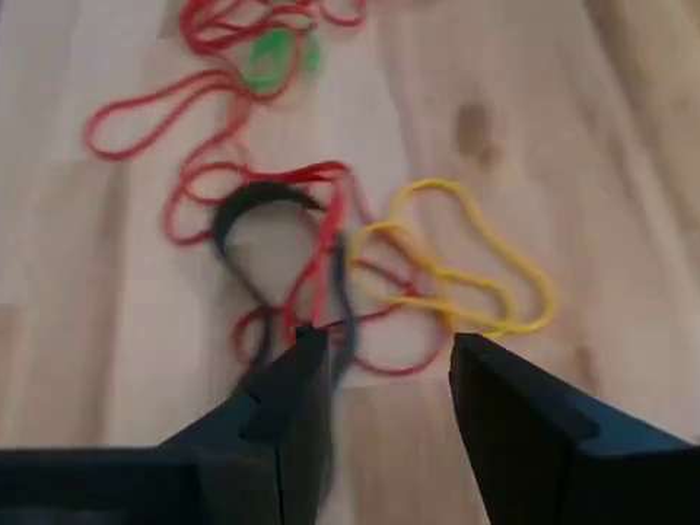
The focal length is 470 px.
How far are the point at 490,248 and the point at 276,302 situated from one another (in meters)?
0.084

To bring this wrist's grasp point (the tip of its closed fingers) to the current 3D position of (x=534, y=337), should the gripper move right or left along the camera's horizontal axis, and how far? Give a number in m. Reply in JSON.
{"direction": "right", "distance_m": 0.053}

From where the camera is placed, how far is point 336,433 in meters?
0.160

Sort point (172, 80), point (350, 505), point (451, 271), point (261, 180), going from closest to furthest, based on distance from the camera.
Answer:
1. point (350, 505)
2. point (451, 271)
3. point (261, 180)
4. point (172, 80)

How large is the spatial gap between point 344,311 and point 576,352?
8.2 cm

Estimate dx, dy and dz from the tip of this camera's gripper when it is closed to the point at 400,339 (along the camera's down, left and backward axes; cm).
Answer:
(0.9, -0.7, -6.1)

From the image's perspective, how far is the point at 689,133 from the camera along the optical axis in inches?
7.39

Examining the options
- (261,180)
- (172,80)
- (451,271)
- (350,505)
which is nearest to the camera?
(350,505)

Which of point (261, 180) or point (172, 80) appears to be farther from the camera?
point (172, 80)

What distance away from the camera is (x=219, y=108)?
22.3cm

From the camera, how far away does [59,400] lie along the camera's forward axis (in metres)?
0.178

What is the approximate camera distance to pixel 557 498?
0.061 metres

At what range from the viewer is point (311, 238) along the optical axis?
0.626 feet

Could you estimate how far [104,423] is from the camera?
0.564 feet

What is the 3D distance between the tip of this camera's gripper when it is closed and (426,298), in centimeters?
6.8

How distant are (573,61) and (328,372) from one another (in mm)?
191

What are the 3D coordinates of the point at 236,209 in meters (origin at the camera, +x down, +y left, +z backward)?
(-0.022, 0.047, -0.198)

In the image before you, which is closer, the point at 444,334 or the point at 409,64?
the point at 444,334

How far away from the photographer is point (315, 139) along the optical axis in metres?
0.209

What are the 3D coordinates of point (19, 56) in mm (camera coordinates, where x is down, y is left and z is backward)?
(-112, 179, -255)

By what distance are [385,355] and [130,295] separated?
106mm

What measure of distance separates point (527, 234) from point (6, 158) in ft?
0.796

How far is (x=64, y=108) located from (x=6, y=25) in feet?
0.274

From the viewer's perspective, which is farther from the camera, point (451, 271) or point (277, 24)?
point (277, 24)

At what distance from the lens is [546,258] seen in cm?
17.5

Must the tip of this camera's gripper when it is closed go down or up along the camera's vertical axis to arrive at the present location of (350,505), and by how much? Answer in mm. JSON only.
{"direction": "down", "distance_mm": 60}

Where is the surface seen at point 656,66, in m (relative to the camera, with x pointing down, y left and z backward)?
(-0.085, -0.133, -0.202)
